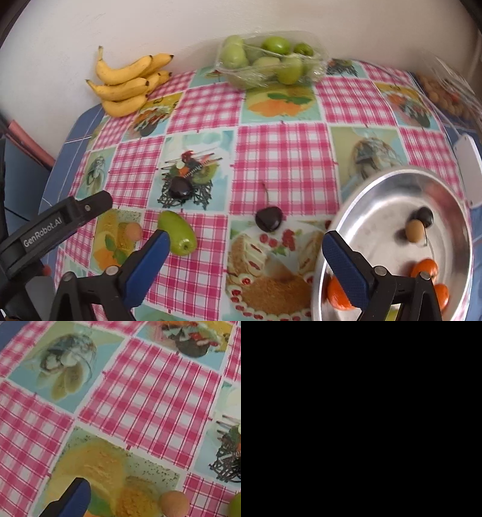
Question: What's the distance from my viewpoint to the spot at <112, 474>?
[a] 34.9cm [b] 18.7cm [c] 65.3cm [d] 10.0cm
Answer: b

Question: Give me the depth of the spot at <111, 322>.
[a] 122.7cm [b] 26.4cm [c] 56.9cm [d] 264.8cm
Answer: b

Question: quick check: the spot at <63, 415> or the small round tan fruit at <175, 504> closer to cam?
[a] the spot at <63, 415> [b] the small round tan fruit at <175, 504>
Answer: b

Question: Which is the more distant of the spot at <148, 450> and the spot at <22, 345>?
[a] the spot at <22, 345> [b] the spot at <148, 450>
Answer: a

